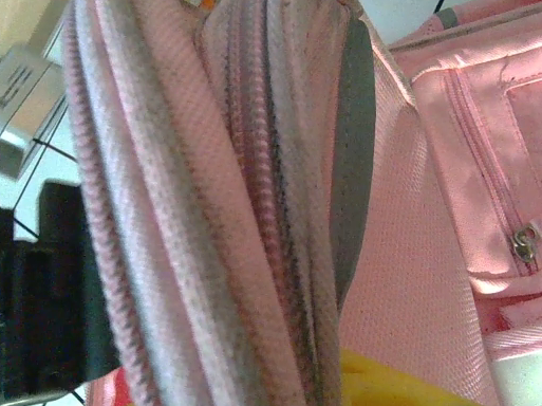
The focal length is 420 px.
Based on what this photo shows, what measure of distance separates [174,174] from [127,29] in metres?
0.025

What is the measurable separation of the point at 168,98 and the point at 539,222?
244 mm

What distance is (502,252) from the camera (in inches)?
9.05

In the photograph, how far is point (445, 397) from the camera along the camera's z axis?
0.065m

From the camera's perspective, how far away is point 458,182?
0.238 m

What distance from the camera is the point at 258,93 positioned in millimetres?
71

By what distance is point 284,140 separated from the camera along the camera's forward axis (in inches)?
2.71

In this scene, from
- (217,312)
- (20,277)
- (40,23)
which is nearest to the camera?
(217,312)

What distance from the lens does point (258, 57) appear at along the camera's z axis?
0.073 m

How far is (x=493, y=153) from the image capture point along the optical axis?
0.245 m

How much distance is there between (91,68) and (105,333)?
0.083 metres

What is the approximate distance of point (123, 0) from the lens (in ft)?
0.219

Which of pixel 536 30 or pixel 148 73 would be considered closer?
pixel 148 73

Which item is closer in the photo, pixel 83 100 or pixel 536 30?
pixel 83 100

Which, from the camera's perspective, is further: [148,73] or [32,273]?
[32,273]

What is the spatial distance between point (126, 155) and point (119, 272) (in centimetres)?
1.6

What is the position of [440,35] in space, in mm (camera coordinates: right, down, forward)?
(103, -102, 253)

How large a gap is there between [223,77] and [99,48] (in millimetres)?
20

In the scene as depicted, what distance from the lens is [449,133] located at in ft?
0.791

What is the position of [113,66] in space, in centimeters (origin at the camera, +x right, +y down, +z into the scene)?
(-2.3, -2.0, 6.3)

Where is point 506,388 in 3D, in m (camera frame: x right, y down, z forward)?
(0.137, 0.108, 0.232)

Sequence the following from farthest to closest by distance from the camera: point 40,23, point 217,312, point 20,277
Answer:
point 40,23
point 20,277
point 217,312

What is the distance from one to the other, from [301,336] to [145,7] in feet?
0.189
